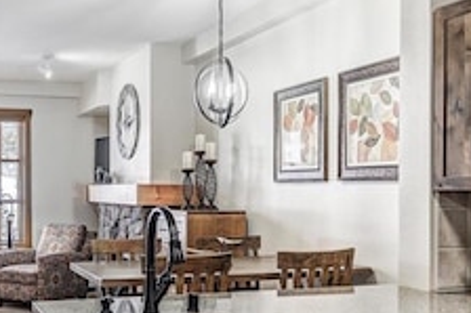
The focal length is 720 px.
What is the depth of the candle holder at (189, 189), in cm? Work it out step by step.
Edge pixels: (188, 169), (191, 210)
Actual size ≈ 32.1 cm
Size in pixels = √((191 − 188)² + (210 − 169)²) = 41 px
Depth = focal length × actual size / size in pixels = 720 × 32.1 / 41 = 563.7 cm
